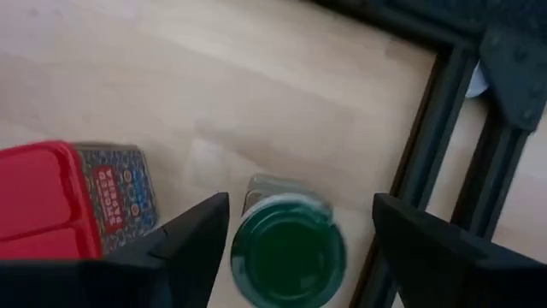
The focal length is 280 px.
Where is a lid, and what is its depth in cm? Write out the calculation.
Position in the image: (287, 246)
Edges: (232, 251), (344, 251)
Apparent size = 344 − 232 = 112 px
Physical size ≈ 4.2 cm
Distance from the camera = focal length × physical size ÷ apparent size = 280 × 4.2 ÷ 112 = 10.5 cm
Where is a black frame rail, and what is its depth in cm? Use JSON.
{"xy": [489, 30], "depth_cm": 19.1}
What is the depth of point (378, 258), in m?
0.20
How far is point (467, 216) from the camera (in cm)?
20.0
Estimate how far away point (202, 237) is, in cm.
7.6
